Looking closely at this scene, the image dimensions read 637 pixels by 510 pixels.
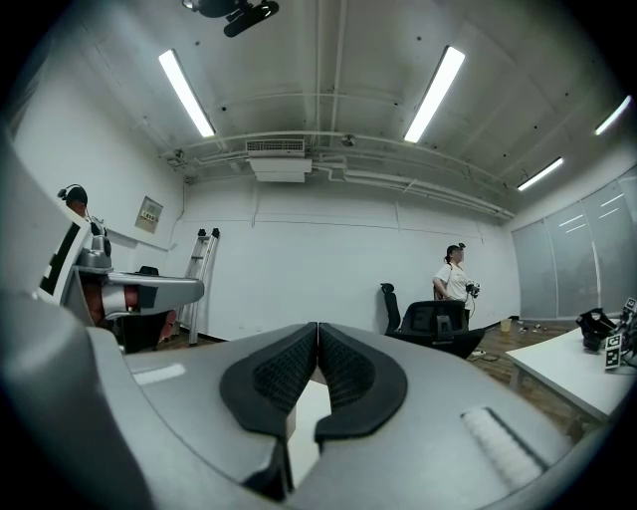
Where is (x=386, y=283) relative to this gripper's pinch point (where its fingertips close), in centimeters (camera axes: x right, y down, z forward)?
(471.4, 209.6, 938.1)

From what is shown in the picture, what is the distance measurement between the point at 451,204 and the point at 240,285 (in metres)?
20.01

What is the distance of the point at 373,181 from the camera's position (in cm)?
978.0

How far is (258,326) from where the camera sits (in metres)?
9.27

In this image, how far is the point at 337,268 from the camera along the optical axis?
402.19 inches

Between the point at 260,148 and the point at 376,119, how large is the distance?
26.952 ft

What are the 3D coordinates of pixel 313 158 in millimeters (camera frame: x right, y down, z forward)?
(-229, -6347, 9452)

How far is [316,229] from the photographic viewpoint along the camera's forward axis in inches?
429.60

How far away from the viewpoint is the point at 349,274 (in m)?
10.11

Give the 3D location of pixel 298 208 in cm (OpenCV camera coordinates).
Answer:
(-140.5, -327.8, 1132.7)

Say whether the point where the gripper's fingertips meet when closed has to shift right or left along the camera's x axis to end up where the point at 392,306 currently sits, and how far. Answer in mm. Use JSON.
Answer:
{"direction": "right", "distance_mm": 4780}

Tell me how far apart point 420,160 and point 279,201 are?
12.25m

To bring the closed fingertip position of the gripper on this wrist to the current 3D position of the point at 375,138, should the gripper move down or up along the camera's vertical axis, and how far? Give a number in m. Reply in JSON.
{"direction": "up", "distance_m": 6.532}

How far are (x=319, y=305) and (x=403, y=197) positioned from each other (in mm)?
11219

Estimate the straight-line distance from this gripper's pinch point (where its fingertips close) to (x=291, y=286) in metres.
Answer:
10.22

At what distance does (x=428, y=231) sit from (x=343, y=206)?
7467 millimetres

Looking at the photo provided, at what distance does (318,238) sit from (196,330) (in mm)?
10621

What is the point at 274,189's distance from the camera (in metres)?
11.77

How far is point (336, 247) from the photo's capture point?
10571 millimetres

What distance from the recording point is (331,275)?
10.10 metres

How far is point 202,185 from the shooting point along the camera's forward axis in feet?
39.08

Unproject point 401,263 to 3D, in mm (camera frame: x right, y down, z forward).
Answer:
(6273, 894, 10267)
